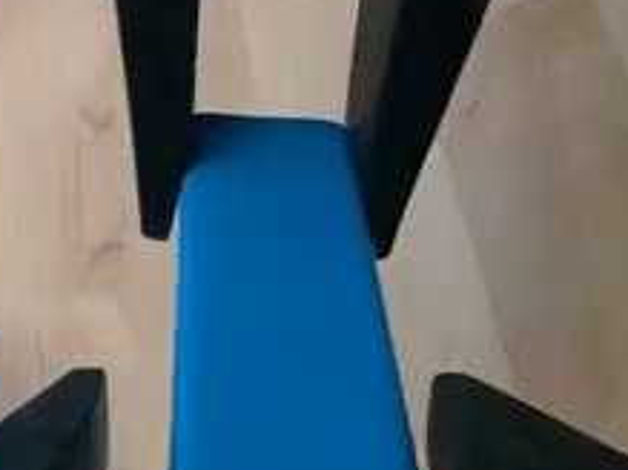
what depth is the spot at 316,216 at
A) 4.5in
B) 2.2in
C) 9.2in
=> A)
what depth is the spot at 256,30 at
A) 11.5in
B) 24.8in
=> A)
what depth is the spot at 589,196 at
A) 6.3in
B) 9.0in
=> B)
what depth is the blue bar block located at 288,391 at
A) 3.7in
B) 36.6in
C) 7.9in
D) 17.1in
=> A)
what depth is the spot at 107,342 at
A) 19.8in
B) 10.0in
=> B)
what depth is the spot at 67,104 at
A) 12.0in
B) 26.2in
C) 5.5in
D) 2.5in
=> A)
